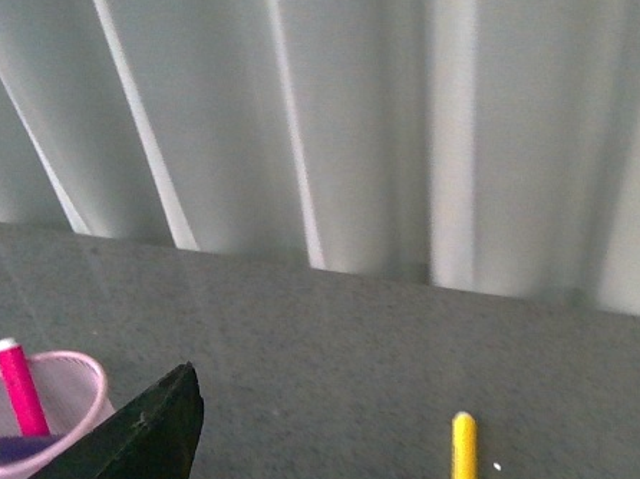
Do I correct left or right to get aligned with the pink pen? Answer in a sentence.
The lateral correction needed for the pink pen is to the left.
In the camera on the hand, the yellow marker is how much up or down from the gripper center line? (Unit: inches) Answer in a sentence.
In the gripper frame, the vertical correction needed to align with the yellow marker is 10 inches down.
How far must the jaws travel forward to reach the level of the cup? (Unit: inches) Answer in a sentence.
Along where the gripper points, the separation between its tips and the cup is 9 inches.
The pink pen — how far ahead of the fingertips along the approach axis? (Unit: inches) Answer in a sentence.
Measured along the approach axis, the fingertips are short of the pink pen by 8 inches.
how far till the fingertips are even with the yellow marker
(Unit: inches) Answer in a sentence.
Along the gripper's pointing direction, the yellow marker lies ahead of the fingertips by 9 inches.
Side offset from my fingertips to the yellow marker? (Unit: inches) Answer in a sentence.
Relative to the jaws, the side-to-side position of the yellow marker is 2 inches to the right.
